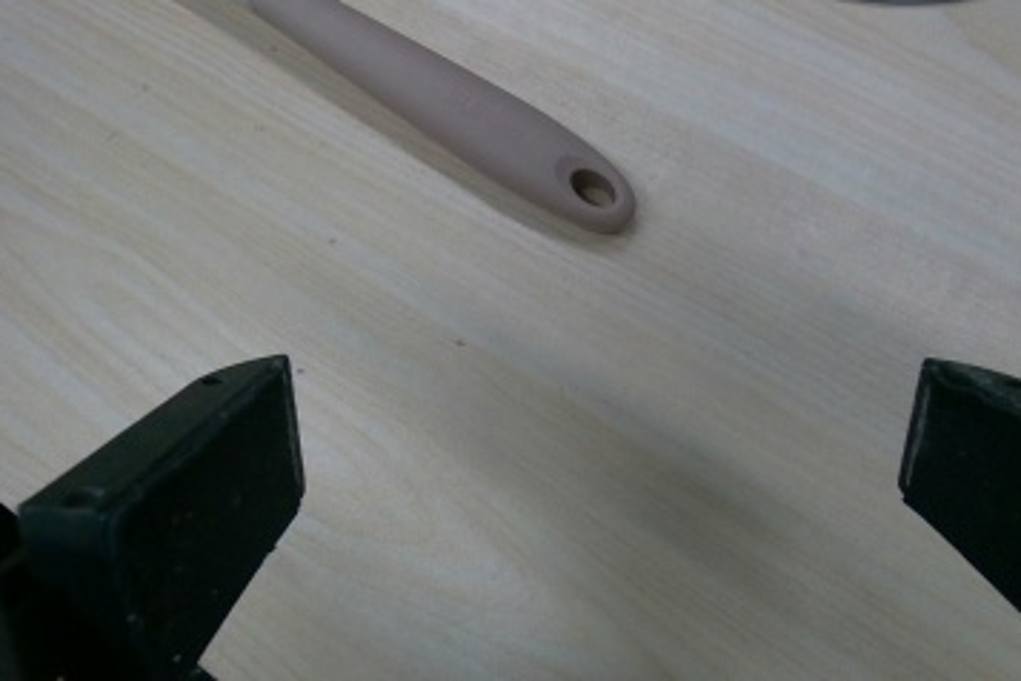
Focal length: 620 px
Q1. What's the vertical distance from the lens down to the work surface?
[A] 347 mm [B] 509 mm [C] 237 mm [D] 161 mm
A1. [D] 161 mm

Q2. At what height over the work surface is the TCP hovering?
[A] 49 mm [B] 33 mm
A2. [A] 49 mm

